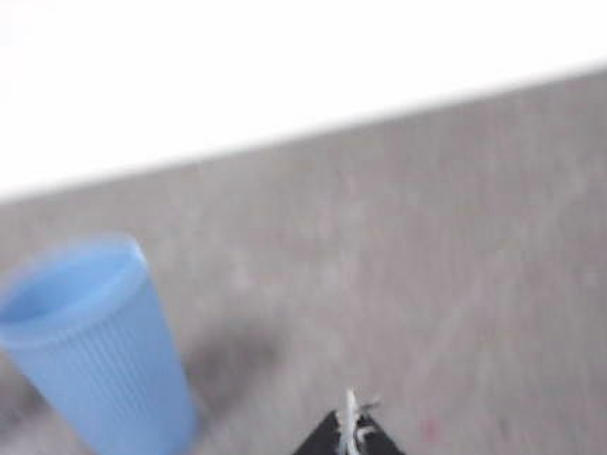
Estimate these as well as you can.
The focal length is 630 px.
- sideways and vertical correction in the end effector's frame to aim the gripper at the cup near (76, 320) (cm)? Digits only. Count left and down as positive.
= 12, 4
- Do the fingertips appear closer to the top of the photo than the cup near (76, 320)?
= no
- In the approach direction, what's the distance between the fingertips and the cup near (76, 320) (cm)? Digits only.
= 16
